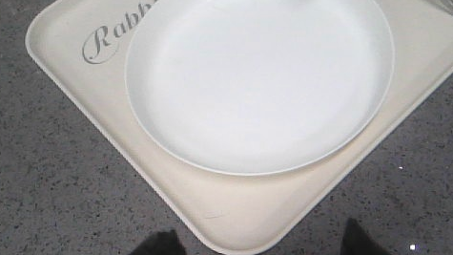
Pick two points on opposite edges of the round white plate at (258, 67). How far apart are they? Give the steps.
Physical size ≈ 18.5 cm
Opposite edges: (126, 65), (392, 65)
Size in pixels = 392 − 126 = 266 px
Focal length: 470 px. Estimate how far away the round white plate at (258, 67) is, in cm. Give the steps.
Distance from the camera = focal length × physical size ÷ size in pixels = 470 × 18.5 ÷ 266 = 32.7 cm
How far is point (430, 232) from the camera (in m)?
0.275
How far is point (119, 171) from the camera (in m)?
0.315
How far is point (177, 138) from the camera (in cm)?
31.6
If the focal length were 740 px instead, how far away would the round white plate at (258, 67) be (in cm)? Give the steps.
Distance from the camera = focal length × physical size ÷ size in pixels = 740 × 18.5 ÷ 266 = 51.5 cm
